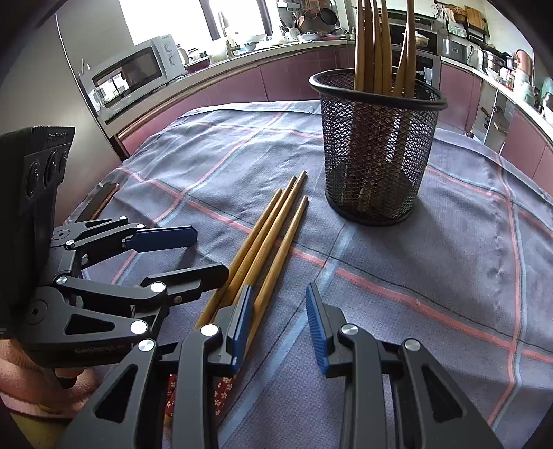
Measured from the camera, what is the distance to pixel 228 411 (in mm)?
92

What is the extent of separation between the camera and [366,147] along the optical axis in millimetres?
104

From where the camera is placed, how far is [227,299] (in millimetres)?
131

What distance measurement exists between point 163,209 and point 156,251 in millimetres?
56

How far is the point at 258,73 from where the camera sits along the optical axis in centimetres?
77.8

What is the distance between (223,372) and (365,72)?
0.652 feet

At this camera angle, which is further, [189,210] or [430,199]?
[189,210]

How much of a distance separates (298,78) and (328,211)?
1304 millimetres

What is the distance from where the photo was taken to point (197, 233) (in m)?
0.171

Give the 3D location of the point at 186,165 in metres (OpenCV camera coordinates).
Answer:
(-0.123, -0.099, 0.253)

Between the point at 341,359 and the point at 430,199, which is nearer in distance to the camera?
the point at 341,359

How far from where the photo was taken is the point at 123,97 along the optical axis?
0.517m

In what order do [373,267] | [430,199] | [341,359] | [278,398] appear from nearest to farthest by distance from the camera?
[341,359] < [278,398] < [373,267] < [430,199]

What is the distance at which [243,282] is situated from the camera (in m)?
0.136

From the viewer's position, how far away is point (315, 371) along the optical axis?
99mm

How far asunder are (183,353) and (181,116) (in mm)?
526

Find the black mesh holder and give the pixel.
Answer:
[376, 152]

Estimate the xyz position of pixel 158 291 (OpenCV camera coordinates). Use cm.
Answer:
(-5.8, 2.5, 9.0)
